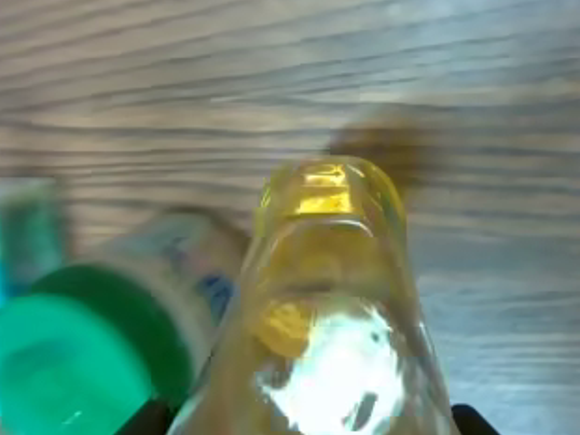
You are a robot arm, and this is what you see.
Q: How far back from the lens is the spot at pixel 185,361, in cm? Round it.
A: Seen from the camera, the spot at pixel 185,361 lies at a depth of 19cm.
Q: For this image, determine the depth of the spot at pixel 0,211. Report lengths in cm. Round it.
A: The z-distance from the camera to the spot at pixel 0,211 is 24cm.
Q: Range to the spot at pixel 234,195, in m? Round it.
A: The spot at pixel 234,195 has a depth from the camera of 0.24m.
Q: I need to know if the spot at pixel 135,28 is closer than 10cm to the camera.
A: no
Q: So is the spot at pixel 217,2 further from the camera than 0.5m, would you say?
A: no
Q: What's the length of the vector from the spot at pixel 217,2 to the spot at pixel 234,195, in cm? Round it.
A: As the crow flies, the spot at pixel 217,2 to the spot at pixel 234,195 is 7cm.
